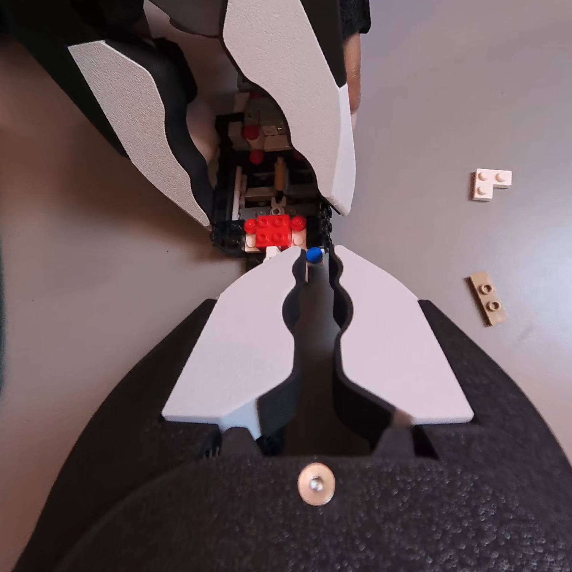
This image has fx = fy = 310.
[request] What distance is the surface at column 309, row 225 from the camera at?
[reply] The camera is separated from the surface at column 309, row 225 by 0.148 metres.
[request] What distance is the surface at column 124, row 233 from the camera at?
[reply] The camera is separated from the surface at column 124, row 233 by 0.191 metres.
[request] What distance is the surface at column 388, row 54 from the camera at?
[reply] The camera is separated from the surface at column 388, row 54 by 0.171 metres.
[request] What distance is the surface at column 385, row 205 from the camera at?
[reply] The camera is separated from the surface at column 385, row 205 by 0.153 metres.
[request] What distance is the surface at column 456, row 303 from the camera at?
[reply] The camera is separated from the surface at column 456, row 303 by 0.136 metres.
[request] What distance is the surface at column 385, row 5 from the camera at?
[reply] The camera is separated from the surface at column 385, row 5 by 0.178 metres.
